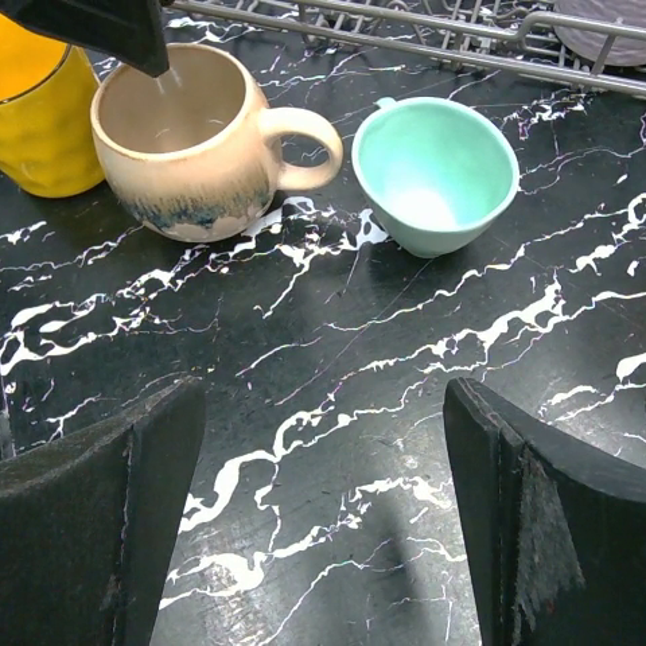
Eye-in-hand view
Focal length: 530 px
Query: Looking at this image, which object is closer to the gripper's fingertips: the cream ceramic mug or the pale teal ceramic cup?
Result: The cream ceramic mug
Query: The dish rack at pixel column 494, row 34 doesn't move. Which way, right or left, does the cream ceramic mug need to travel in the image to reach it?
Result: Right
